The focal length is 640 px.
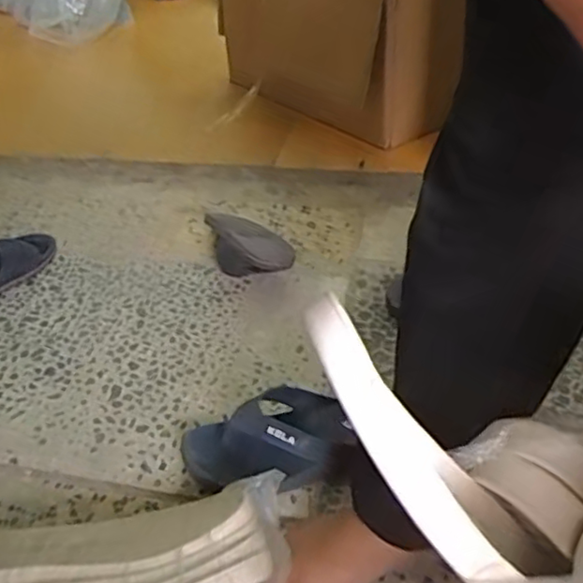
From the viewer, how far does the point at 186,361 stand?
2.702 ft

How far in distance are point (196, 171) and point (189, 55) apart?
1.175 meters

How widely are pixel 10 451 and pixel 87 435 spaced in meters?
0.086

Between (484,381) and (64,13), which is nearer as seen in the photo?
(484,381)

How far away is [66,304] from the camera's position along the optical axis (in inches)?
36.43

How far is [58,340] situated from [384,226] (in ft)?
1.780

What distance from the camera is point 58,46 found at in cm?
199.8

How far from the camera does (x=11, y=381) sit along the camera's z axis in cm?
79.7

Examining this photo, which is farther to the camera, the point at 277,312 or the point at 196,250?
the point at 196,250

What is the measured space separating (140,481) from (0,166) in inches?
34.17

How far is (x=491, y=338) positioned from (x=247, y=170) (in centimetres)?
87.6

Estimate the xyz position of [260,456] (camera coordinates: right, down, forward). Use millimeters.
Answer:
(-34, 180, 694)

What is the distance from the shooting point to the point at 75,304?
0.925 m

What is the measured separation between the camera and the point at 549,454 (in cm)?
39.7

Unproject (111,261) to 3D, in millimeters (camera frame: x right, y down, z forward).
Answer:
(-289, -47, 1004)

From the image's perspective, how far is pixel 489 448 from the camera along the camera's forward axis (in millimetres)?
405

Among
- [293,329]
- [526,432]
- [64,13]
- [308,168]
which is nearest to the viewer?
[526,432]

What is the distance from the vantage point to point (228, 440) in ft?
2.206

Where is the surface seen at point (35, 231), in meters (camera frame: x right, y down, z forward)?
(-0.442, -0.103, 1.074)

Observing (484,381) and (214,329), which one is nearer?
(484,381)

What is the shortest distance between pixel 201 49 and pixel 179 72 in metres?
0.151

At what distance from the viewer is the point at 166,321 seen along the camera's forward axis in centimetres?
88.5

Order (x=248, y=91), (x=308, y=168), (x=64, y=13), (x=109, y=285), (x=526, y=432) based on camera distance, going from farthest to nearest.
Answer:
1. (x=64, y=13)
2. (x=248, y=91)
3. (x=308, y=168)
4. (x=109, y=285)
5. (x=526, y=432)
